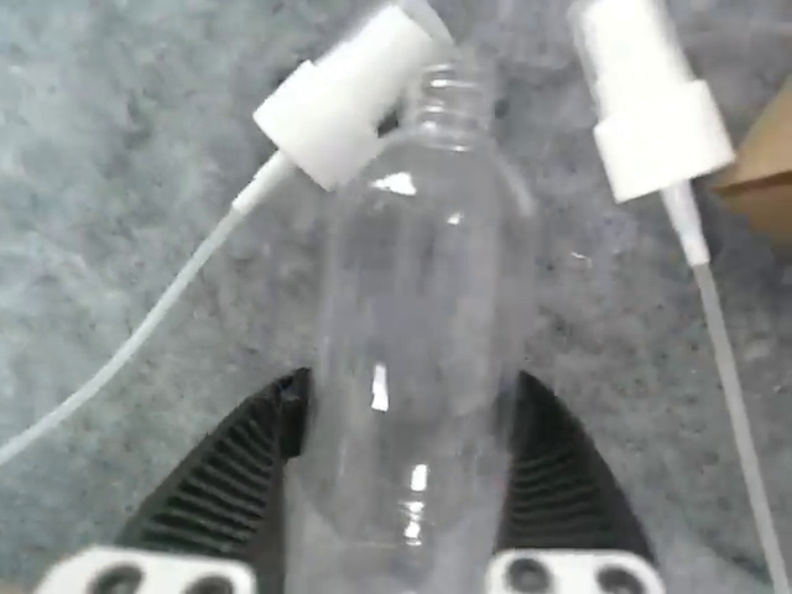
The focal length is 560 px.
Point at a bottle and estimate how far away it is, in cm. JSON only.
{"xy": [397, 482], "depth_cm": 13.2}
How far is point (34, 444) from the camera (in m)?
0.15
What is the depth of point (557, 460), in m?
0.10
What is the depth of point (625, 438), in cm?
13.4
